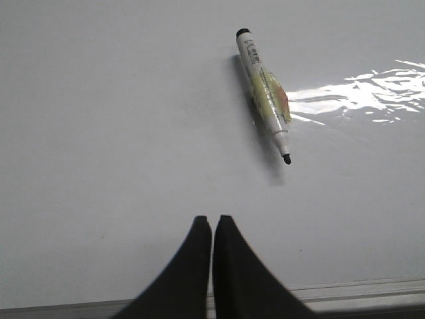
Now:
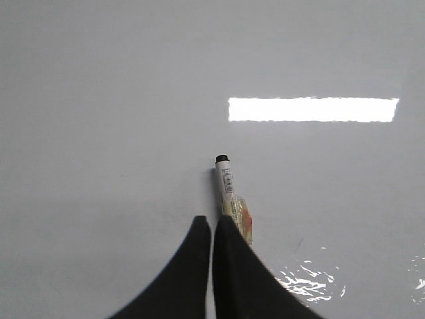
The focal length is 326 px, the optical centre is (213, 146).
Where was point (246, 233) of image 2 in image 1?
[283, 109]
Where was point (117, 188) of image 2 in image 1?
[129, 88]
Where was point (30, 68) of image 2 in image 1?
out of view
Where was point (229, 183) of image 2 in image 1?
[255, 53]
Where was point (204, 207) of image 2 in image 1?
[230, 94]
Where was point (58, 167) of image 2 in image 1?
[65, 76]
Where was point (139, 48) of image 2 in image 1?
out of view
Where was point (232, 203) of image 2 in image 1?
[262, 73]
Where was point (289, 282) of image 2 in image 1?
[345, 158]
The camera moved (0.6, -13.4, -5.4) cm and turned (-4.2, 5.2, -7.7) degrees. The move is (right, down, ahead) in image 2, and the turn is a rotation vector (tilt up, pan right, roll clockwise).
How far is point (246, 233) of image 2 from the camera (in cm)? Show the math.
In image 1: (283, 109)
Lens distortion: small
Corrected for the turn = (283, 109) rotated by (4.2, -5.2, 7.7) degrees = (259, 93)
Shift in y = 93 − 233 = -140 px
Pixels from centre = 93 − 146 = -53 px
Depth = (focal length × move down − pixels from centre × move ahead) ÷ shift = (326 × (-13.4) − (-53) × (-5.4)) ÷ (-140) = (-4368.4 − 286.2) ÷ (-140) = -4654.6 ÷ (-140) = 33.2 cm
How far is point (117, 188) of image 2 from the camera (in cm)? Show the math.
In image 1: (129, 88)
Lens distortion: small
Corrected for the turn = (129, 88) rotated by (4.2, -5.2, 7.7) degrees = (106, 48)
Shift in y = 48 − 188 = -140 px
Pixels from centre = 48 − 146 = -98 px
Depth = (focal length × move down − pixels from centre × move ahead) ÷ shift = (326 × (-13.4) − (-98) × (-5.4)) ÷ (-140) = (-4368.4 − 529.2) ÷ (-140) = -4897.6 ÷ (-140) = 35.0 cm
